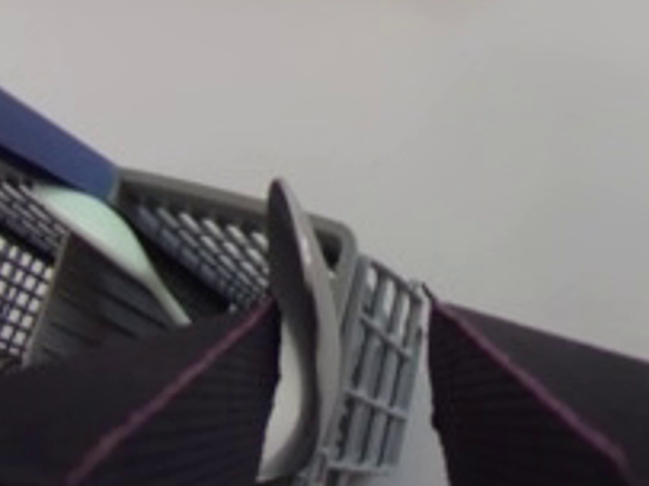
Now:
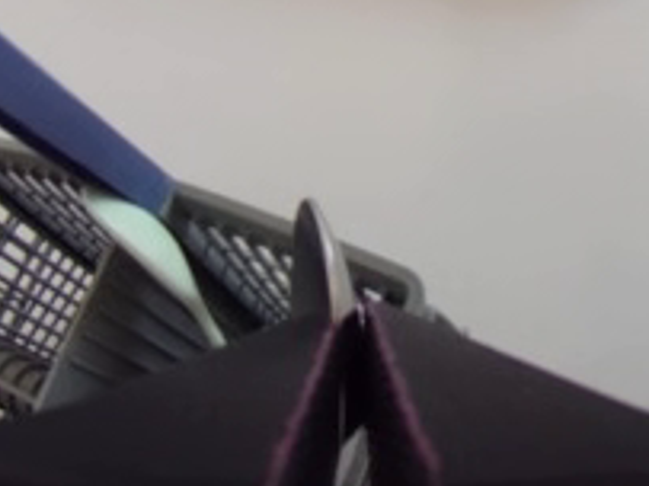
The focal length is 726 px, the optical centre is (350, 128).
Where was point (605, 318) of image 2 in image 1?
[569, 272]
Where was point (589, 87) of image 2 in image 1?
[538, 48]
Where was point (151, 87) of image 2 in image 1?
[112, 84]
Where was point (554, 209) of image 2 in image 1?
[511, 170]
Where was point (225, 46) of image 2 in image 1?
[180, 38]
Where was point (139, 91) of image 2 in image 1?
[100, 89]
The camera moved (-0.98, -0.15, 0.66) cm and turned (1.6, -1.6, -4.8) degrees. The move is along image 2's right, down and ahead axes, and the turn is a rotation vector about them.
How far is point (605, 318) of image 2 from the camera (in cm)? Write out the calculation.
Same point in image 1: (569, 272)
Lens distortion: too large to triangulate
Depth ~ 24.8 cm
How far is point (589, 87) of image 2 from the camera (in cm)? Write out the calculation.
Same point in image 1: (538, 48)
Lens distortion: too large to triangulate
Depth ~ 29.8 cm
